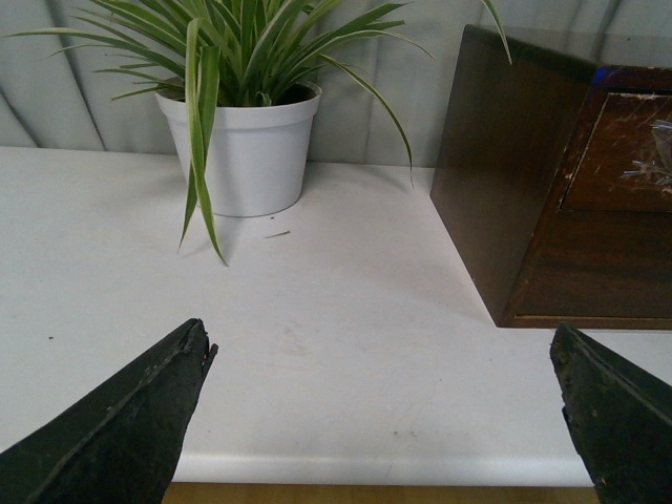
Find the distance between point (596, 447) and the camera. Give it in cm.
8.4 centimetres.
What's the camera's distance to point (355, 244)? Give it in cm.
45.4 centimetres.
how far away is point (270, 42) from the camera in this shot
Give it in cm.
38.7 centimetres.
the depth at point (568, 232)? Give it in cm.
29.6 centimetres.
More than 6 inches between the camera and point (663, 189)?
Yes.
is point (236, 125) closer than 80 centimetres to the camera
Yes.
